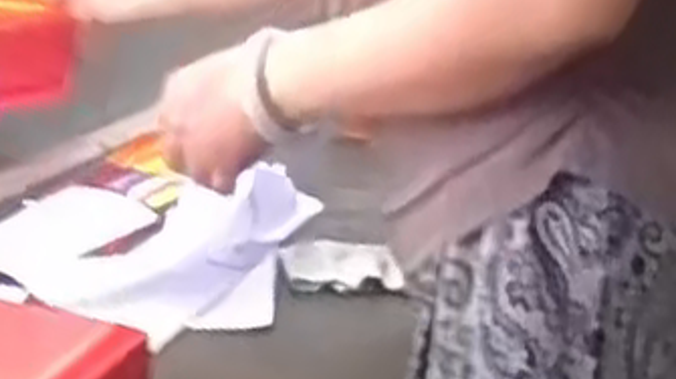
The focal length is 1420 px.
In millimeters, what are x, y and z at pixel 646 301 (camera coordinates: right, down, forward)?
(160, 58, 730)

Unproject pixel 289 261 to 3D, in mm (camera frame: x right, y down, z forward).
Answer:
(-34, 50, 997)

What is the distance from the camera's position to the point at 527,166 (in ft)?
2.471

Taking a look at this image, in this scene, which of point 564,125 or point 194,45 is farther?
point 194,45

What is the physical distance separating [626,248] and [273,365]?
22.5cm

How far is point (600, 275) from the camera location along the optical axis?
2.385 ft

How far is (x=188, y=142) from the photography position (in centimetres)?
81.9

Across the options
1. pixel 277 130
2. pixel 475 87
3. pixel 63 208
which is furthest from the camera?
pixel 63 208

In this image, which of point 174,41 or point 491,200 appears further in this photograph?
point 174,41

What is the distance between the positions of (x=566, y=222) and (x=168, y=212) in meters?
0.392

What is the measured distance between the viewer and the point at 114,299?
3.061 feet

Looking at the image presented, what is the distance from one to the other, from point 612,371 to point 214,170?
0.849ft

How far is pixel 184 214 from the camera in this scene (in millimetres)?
1029

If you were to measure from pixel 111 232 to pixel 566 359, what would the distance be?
39.6 centimetres

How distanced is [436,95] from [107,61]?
1.479ft

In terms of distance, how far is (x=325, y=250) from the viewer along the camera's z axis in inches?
40.30

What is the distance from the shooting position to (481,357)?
74.3 cm

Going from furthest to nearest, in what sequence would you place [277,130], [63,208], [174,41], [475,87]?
[174,41]
[63,208]
[277,130]
[475,87]

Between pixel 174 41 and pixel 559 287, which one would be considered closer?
pixel 559 287

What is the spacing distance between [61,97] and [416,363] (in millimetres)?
503

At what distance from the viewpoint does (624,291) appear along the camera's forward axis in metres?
0.722

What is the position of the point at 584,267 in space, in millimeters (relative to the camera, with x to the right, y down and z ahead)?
(127, 40, 728)

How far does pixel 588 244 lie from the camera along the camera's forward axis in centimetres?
72.2
